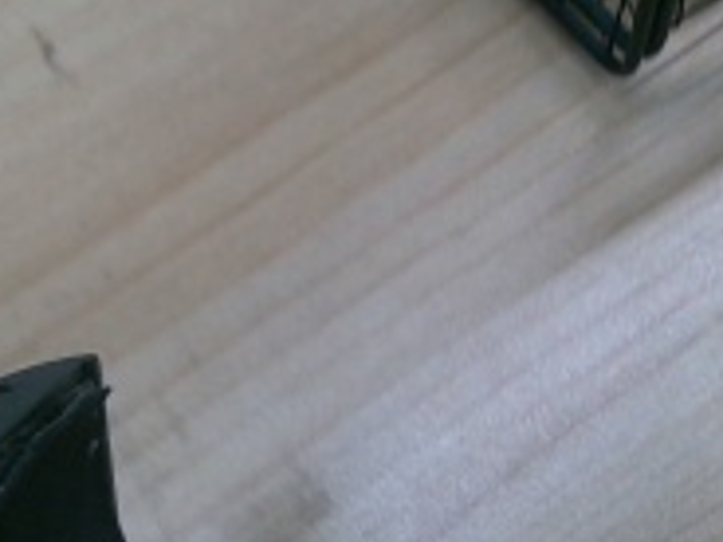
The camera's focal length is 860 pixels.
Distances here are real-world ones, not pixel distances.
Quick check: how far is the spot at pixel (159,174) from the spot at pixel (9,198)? approx. 28 mm
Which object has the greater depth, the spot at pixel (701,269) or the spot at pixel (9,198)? the spot at pixel (9,198)
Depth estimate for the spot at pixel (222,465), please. approx. 132 mm
